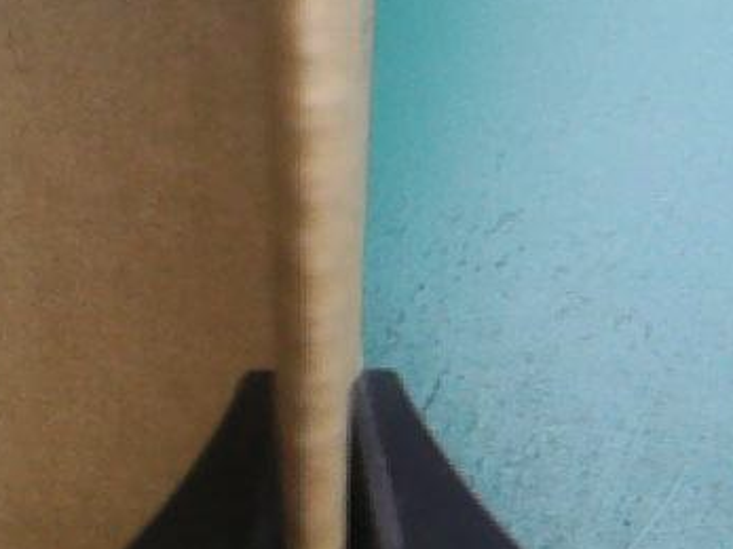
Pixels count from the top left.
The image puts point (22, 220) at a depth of 7 inches.
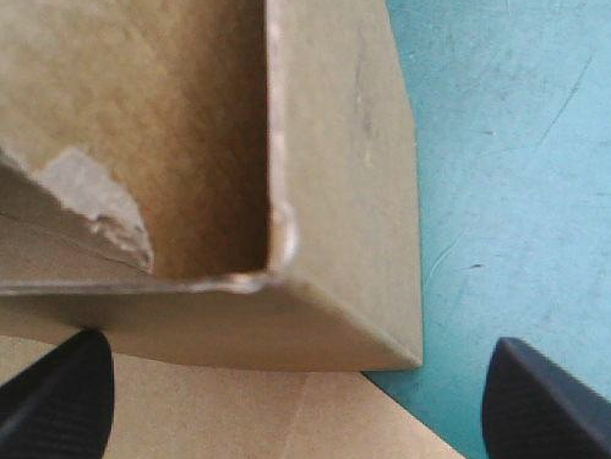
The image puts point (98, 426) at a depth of 4 inches.
